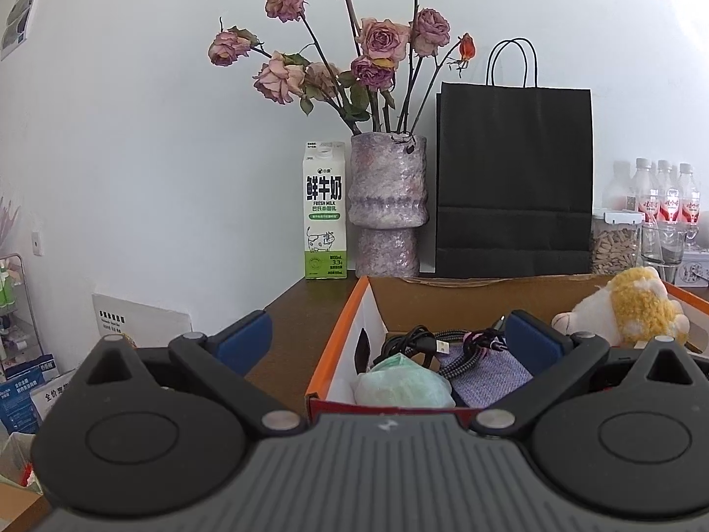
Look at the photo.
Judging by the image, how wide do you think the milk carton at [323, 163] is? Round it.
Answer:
The physical width of the milk carton at [323, 163] comes out to 3 in.
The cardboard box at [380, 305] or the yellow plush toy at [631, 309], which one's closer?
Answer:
Looking at the yellow plush toy at [631, 309] and the cardboard box at [380, 305], the camera sits closer to the yellow plush toy.
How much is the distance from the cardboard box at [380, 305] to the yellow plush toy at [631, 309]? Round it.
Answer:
The cardboard box at [380, 305] and the yellow plush toy at [631, 309] are 10 in apart.
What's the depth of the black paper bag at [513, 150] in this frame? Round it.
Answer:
The black paper bag at [513, 150] lies at roughly 22 in from the camera.
